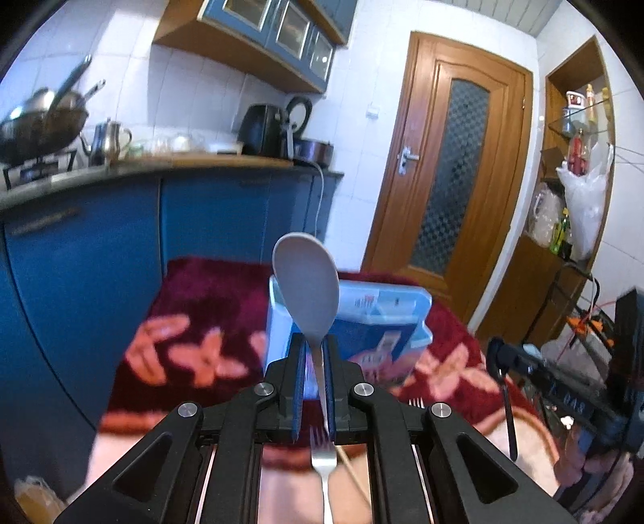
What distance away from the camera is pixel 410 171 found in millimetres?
1316

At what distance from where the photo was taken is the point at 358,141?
4.547 ft

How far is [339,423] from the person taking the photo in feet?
0.213

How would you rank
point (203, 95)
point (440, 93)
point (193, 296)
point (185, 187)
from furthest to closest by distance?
point (440, 93)
point (203, 95)
point (185, 187)
point (193, 296)

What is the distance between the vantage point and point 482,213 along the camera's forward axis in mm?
1237

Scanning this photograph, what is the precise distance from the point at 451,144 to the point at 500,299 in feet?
3.154

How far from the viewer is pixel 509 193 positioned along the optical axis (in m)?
1.114

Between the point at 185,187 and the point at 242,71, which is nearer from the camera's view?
the point at 185,187

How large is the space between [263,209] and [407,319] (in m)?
0.778

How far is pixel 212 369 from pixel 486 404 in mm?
380

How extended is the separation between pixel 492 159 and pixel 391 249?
2.953 feet

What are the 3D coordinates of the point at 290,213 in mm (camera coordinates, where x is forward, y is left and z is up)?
(1107, 117, 286)

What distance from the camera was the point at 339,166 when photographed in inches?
58.63

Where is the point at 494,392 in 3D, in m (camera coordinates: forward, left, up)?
(0.281, -0.275, -0.180)

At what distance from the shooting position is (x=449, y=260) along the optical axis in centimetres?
142.4

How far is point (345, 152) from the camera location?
1.443 meters

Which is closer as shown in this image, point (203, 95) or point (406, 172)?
point (203, 95)

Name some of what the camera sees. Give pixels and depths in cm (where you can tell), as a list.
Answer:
- wooden chopstick (349, 467): 17.9 cm
- white spoon (307, 287)
- blue-and-white utensil box (378, 323): 21.3 cm
- wooden door (447, 169): 123.3 cm
- metal fork (324, 456): 18.7 cm
